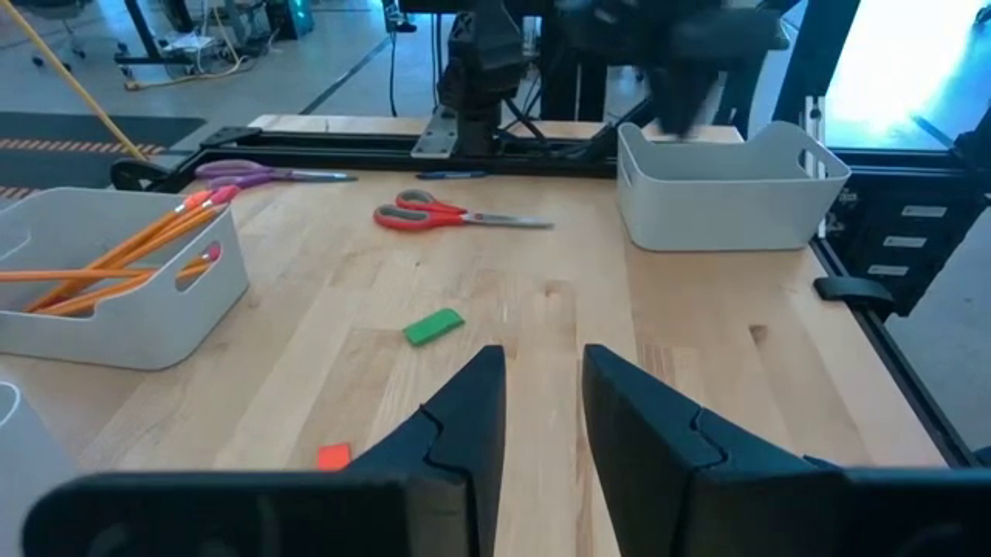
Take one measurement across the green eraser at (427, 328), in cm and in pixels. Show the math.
Actual span ~ 4.8 cm
Edges: (407, 339), (458, 314)
Span in pixels = sqrt((458 - 407)**2 + (339 - 314)**2) = 57 px
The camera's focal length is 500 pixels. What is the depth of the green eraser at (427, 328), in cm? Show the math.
Distance from the camera = focal length * actual span / span in pixels = 500 * 4.8 / 57 = 42.1 cm
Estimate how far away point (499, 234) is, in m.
0.53
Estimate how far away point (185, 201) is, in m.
0.43
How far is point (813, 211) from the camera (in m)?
0.47
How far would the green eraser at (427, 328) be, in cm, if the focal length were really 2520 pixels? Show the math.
Distance from the camera = focal length * actual span / span in pixels = 2520 * 4.8 / 57 = 212.2 cm
